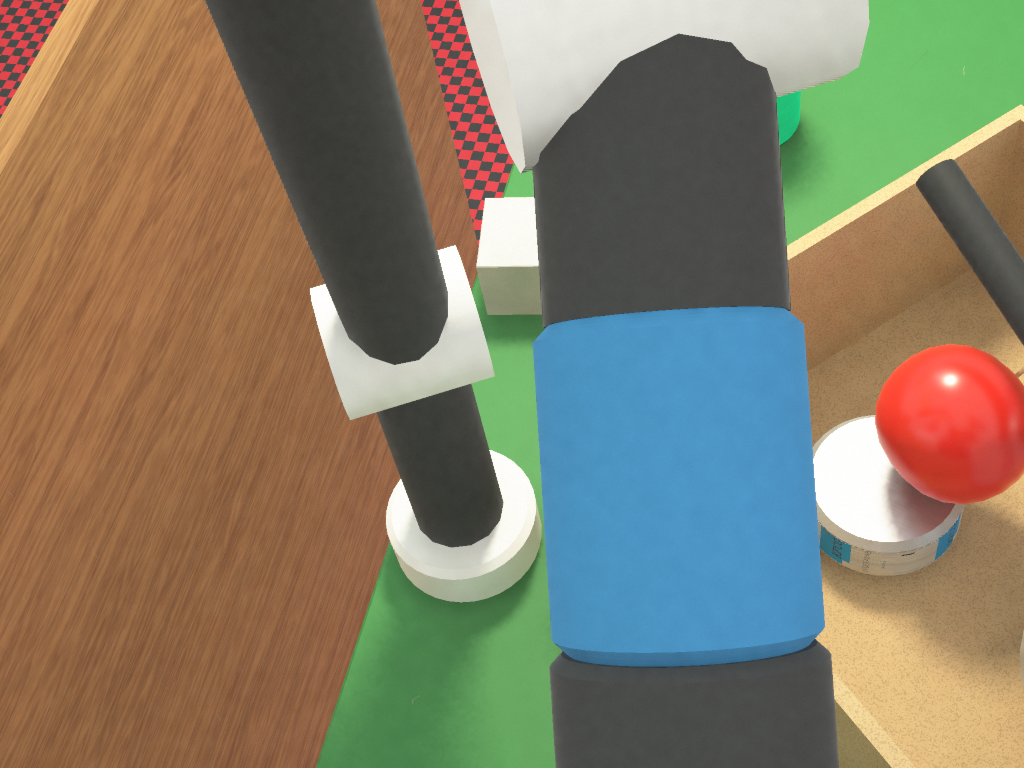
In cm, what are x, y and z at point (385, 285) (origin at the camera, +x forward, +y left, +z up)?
(59.1, 5.0, 3.9)

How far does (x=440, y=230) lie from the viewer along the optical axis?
5.507 ft

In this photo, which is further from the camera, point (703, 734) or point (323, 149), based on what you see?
point (323, 149)

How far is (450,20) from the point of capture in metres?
2.45

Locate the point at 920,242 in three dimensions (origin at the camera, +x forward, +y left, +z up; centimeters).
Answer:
(85.3, -23.1, 8.0)

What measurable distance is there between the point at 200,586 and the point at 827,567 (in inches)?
22.40

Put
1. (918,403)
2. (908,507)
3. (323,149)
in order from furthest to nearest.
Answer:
1. (908,507)
2. (918,403)
3. (323,149)

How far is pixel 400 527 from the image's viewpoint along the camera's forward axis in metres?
0.82

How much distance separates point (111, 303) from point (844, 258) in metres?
0.48

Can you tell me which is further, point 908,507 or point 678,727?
point 908,507

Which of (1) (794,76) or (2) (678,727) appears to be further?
(1) (794,76)

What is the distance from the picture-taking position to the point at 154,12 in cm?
100.8

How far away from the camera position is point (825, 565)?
32.01 inches

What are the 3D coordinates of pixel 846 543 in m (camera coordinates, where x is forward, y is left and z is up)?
(0.786, -0.174, -0.083)

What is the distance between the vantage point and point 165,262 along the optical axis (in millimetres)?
1068

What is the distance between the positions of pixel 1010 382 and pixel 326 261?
355mm

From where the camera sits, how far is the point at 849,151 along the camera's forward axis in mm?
980

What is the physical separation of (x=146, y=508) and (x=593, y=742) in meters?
0.86

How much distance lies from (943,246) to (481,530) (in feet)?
1.04

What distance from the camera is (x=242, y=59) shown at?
451 millimetres

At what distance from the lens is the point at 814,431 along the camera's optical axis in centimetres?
86.1

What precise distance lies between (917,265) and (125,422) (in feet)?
1.77

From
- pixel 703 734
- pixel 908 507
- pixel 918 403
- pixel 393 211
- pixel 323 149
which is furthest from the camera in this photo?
pixel 908 507
